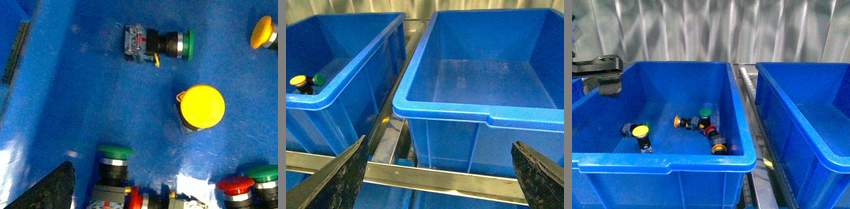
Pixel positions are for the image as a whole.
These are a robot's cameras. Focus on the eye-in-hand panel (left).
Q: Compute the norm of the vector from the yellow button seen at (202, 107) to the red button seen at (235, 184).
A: About 8.4 centimetres.
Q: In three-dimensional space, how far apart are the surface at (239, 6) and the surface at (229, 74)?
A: Approximately 8.6 centimetres.
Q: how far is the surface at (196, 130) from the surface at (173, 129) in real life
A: That's roughly 3.4 centimetres.
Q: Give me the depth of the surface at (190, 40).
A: It's roughly 25.8 centimetres from the lens.
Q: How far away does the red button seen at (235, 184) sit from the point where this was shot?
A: Its depth is about 23.1 centimetres.
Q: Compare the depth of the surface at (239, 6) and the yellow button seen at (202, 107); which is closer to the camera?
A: The nearer one is the yellow button seen at (202, 107).
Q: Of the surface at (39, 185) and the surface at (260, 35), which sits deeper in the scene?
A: The surface at (260, 35), it's more distant.
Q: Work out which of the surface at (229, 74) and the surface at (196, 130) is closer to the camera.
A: The surface at (196, 130) is nearer.
